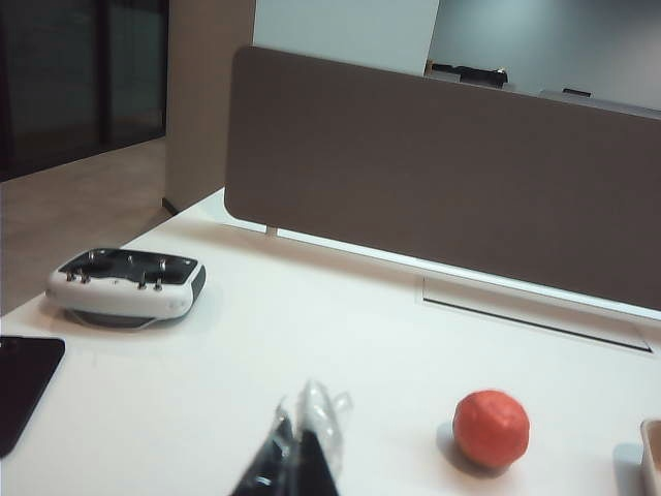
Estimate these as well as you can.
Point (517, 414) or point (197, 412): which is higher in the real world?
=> Point (517, 414)
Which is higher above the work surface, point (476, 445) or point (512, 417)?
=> Point (512, 417)
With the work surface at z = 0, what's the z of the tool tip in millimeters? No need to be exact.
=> 290 millimeters
